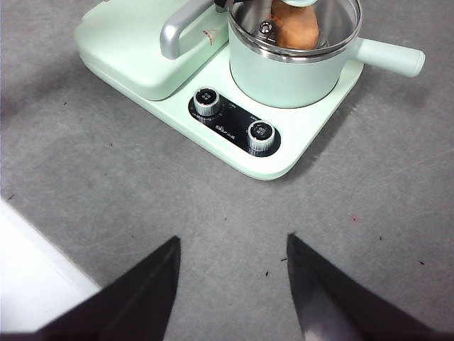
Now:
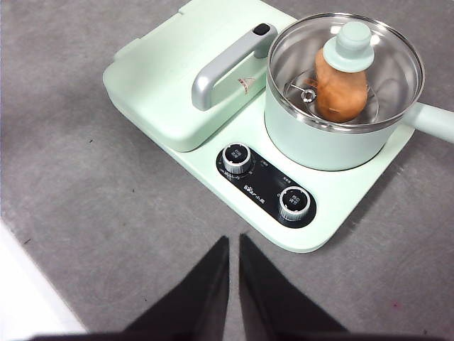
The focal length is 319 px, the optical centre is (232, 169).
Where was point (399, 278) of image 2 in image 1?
[356, 197]
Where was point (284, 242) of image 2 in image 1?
[255, 170]
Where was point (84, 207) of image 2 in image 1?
[64, 162]
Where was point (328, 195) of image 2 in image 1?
[291, 127]
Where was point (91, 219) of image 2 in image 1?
[72, 173]
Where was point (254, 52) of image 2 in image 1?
[215, 4]
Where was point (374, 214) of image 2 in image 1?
[332, 147]
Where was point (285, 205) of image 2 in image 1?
[253, 136]
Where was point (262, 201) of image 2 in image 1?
[233, 137]
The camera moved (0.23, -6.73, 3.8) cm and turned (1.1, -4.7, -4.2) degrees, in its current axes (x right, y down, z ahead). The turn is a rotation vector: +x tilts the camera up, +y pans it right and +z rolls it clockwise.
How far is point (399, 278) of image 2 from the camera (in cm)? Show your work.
Same point in image 1: (356, 197)
Lens distortion: small
With the camera's turn undone = (356, 197) rotated by (-1.1, 4.7, 4.2) degrees = (385, 215)
Shift in y = 215 - 278 = -63 px
Pixels from centre = 215 - 169 = 46 px
Depth = (focal length × move down - pixels from centre × move ahead) / shift = (319 × (-6.73) - 46 × 3.8) / (-63) = (-2146.87 - 174.8) / (-63) = -2321.67 / (-63) = 36.9 cm
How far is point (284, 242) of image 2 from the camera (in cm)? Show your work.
Same point in image 1: (255, 170)
Lens distortion: small
With the camera's turn undone = (255, 170) rotated by (-1.1, 4.7, 4.2) degrees = (281, 179)
Shift in y = 179 - 242 = -63 px
Pixels from centre = 179 - 169 = 10 px
Depth = (focal length × move down - pixels from centre × move ahead) / shift = (319 × (-6.73) - 10 × 3.8) / (-63) = (-2146.87 - 38) / (-63) = -2184.87 / (-63) = 34.7 cm
